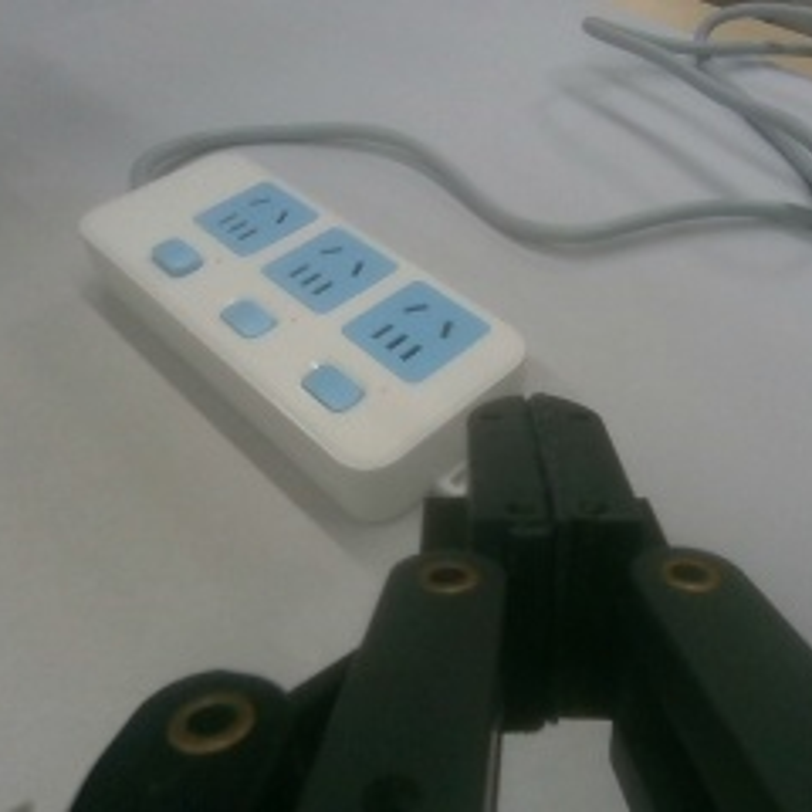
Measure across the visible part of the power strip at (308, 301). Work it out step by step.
Physical size ≈ 7.3 cm
Opposite edges: (224, 393), (368, 237)
Apparent size = √((368 - 224)² + (393 - 237)²) = 212 px
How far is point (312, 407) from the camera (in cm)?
20.9
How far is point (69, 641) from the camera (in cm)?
19.4
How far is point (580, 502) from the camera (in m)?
0.084
